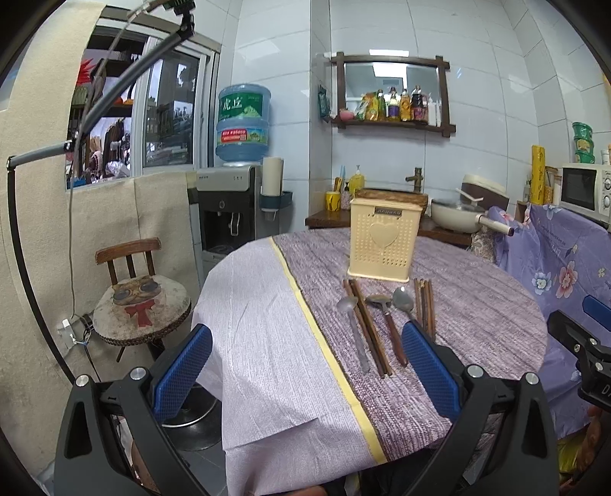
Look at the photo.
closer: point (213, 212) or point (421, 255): point (421, 255)
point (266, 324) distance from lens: 32.0 cm
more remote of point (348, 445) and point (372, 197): point (372, 197)
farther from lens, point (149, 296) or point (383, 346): point (149, 296)
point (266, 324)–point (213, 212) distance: 87.9 cm
